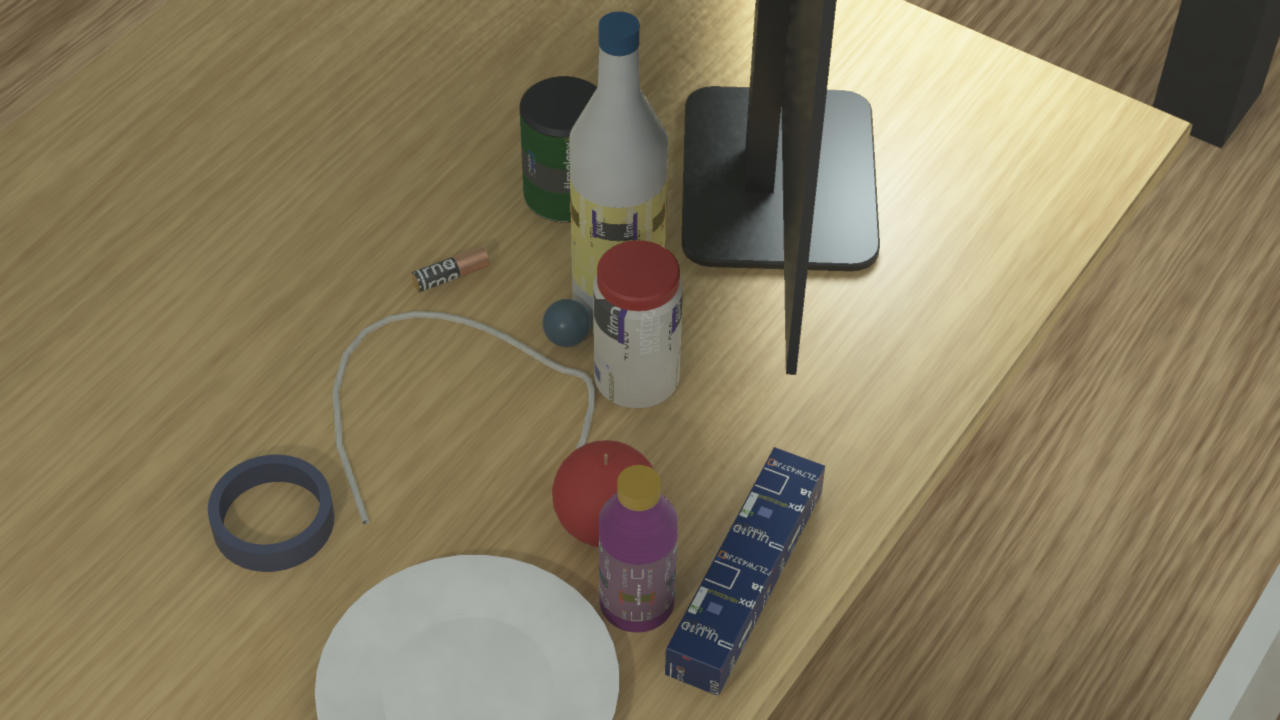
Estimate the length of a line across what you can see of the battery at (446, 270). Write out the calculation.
Real size ≈ 6.7 cm
Opposite edges: (413, 283), (487, 255)
Size in the image = √((487 - 413)² + (283 - 255)²) = 79 px
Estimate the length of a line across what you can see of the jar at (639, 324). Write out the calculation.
Real size ≈ 6.7 cm
Opposite edges: (594, 324), (681, 324)
Size in the image = 681 - 594 = 87 px
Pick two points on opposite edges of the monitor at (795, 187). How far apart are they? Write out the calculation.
Real size ≈ 16.9 cm
Opposite edges: (683, 187), (876, 187)
Size in the image = 876 - 683 = 193 px
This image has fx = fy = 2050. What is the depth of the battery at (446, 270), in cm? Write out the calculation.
Distance = focal length · real size / size in the image = 2050 · 6.7 / 79 = 173.9 cm
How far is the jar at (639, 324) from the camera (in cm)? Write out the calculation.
Distance = focal length · real size / size in the image = 2050 · 6.7 / 87 = 157.9 cm
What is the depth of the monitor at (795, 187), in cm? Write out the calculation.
Distance = focal length · real size / size in the image = 2050 · 16.9 / 193 = 179.5 cm
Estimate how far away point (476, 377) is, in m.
1.667
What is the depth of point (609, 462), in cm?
151.8
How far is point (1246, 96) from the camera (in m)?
2.918
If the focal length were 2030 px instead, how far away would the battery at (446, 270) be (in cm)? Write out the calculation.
Distance = focal length · real size / size in the image = 2030 · 6.7 / 79 = 172.2 cm
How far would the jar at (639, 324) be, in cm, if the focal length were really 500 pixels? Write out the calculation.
Distance = focal length · real size / size in the image = 500 · 6.7 / 87 = 38.5 cm
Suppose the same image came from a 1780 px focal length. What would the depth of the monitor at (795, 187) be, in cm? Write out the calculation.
Distance = focal length · real size / size in the image = 1780 · 16.9 / 193 = 155.9 cm
